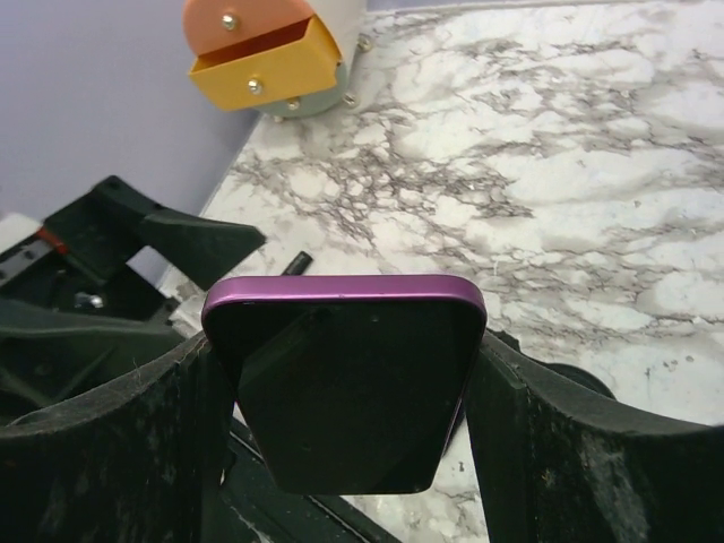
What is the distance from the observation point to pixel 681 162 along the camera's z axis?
1.510 ft

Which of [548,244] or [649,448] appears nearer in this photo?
[649,448]

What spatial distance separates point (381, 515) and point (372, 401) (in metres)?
0.39

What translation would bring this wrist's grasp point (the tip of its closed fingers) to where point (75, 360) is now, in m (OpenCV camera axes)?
(-0.137, 0.023, 0.067)

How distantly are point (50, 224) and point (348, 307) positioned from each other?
24.5 cm

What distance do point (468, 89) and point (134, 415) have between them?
65.1 centimetres

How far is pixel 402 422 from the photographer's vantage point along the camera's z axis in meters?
0.14

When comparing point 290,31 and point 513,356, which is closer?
point 513,356

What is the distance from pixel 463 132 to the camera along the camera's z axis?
1.981 feet

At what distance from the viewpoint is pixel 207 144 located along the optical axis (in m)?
0.82

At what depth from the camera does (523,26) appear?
632 mm

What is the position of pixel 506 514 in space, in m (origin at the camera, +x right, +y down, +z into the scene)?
(0.031, 0.053, 0.098)

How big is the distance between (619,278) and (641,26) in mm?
342

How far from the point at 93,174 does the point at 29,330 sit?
588 mm

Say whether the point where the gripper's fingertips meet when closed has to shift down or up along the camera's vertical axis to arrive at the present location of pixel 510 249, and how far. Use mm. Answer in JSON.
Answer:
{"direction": "up", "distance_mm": 49}

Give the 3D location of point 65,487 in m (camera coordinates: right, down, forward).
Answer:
(-0.042, 0.030, 0.061)

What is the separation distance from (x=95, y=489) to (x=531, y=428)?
0.07 m

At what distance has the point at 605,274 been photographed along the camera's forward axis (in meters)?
0.45

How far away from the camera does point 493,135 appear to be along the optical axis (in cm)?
58.1

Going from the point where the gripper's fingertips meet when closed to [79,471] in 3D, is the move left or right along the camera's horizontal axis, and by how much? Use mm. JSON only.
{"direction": "left", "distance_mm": 36}

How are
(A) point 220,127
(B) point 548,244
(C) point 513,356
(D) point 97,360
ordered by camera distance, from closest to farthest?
(C) point 513,356 < (D) point 97,360 < (B) point 548,244 < (A) point 220,127

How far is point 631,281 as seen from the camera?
0.44 metres

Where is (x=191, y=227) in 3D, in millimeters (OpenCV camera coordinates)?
(-111, -30, 282)

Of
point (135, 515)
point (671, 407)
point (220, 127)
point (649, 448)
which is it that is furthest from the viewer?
point (220, 127)

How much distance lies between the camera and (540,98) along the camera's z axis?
22.45 inches

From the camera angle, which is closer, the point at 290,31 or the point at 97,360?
the point at 97,360

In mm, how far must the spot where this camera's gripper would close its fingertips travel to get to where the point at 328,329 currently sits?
39
